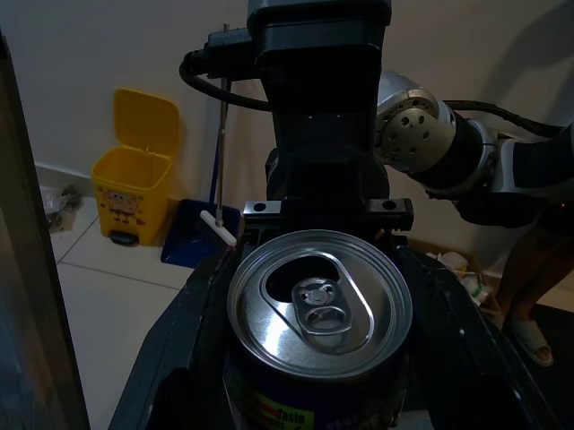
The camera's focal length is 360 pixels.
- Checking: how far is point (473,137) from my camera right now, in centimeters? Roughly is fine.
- Roughly 29 centimeters
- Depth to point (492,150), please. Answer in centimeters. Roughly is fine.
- Roughly 29 centimeters
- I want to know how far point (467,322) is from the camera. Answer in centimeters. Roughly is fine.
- Roughly 7 centimeters
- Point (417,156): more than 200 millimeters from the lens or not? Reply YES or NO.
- YES
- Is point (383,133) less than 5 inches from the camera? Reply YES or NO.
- NO
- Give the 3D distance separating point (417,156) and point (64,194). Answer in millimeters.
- Roughly 1120 millimeters
